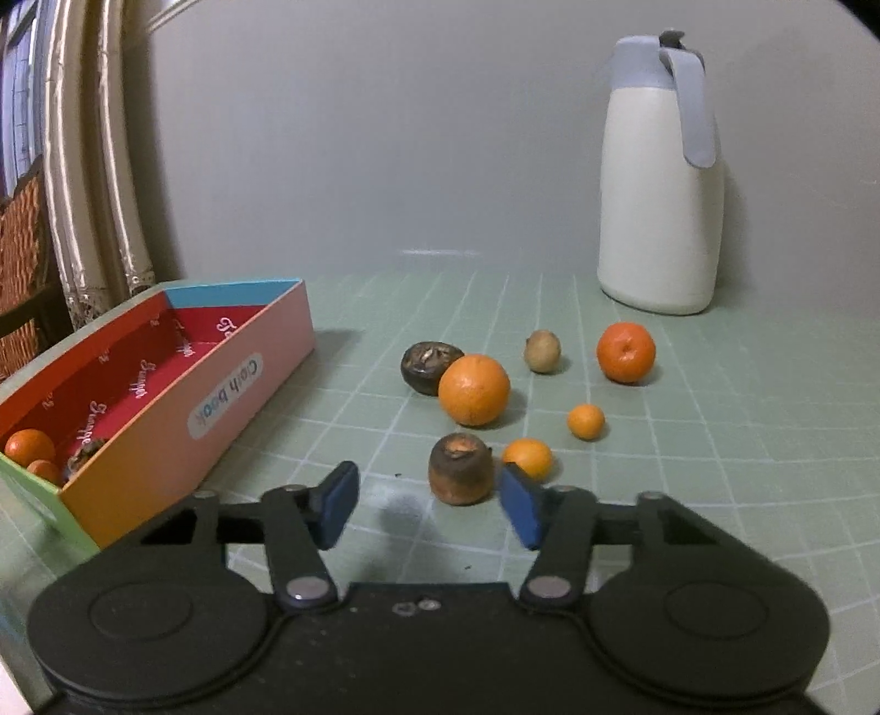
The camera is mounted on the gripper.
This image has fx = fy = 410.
Q: Suppose someone at the camera is told the dark fruit @ (429, 365) is rightward of the tangerine @ (626, 352). Were they told the truth?
A) no
B) yes
A: A
Q: Which is safer from a crop that removes the bottom part of the photo, the tan fruit @ (542, 350) or the white jug @ (660, 192)?
A) the white jug
B) the tan fruit
A: A
Q: To bring the dark fruit @ (429, 365) toward the tangerine @ (626, 352), should the gripper drag it rightward in the image?
A) no
B) yes
A: B
Q: With columns numbered from the right edge, is the column shift that would bring the box @ (219, 385) to the centre positive or negative?
A) negative
B) positive
A: A
Q: Is the white jug @ (660, 192) lost if only the right half of the frame is kept?
A) no
B) yes
A: A
Q: After applying np.flipud to the image, which would appear lower, the tangerine @ (626, 352) or the white jug @ (660, 192)?
A) the white jug
B) the tangerine
A: A
